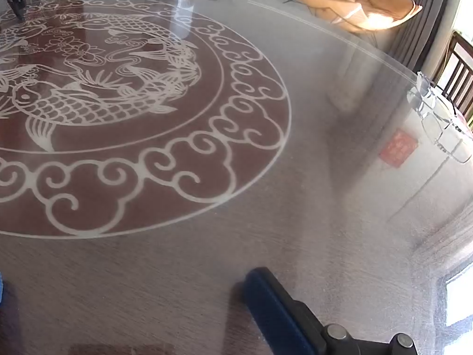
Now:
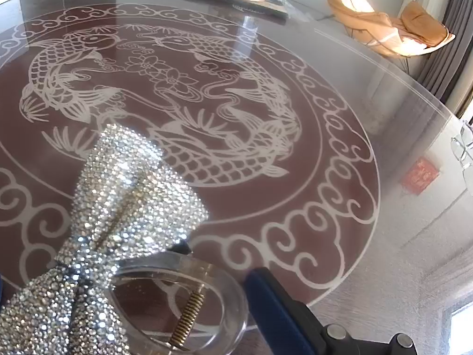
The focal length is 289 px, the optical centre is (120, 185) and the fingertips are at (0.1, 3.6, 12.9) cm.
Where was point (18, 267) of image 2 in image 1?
out of view
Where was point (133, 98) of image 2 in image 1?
[45, 70]
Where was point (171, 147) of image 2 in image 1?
[67, 100]
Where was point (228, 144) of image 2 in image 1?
[119, 93]
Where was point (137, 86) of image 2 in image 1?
[51, 61]
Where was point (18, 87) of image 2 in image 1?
out of view
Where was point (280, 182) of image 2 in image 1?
[167, 117]
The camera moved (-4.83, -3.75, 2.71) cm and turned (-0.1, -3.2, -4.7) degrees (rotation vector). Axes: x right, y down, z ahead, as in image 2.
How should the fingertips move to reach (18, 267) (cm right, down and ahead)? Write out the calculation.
Same point in image 1: out of view, so can't triangulate
Depth by eye ≈ 11.7 cm
Right of the camera ≈ -4.4 cm
Down from the camera ≈ 3.6 cm
From the fingertips = (right, down, depth) − fingertips = (-4.4, 3.6, 11.7) − (0.1, 3.6, 12.9) = (-4.5, 0.0, -1.2) cm
Would the fingertips close on that exact spot? maybe
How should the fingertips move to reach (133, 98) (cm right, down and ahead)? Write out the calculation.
Same point in image 1: (45, 70)
Lens distortion: too large to triangulate
Depth by eye ≈ 18.4 cm
Right of the camera ≈ 0.8 cm
Down from the camera ≈ -5.7 cm
From the fingertips = (right, down, depth) − fingertips = (0.8, -5.7, 18.4) − (0.1, 3.6, 12.9) = (0.7, -9.3, 5.5) cm
Would the fingertips close on that exact spot? no
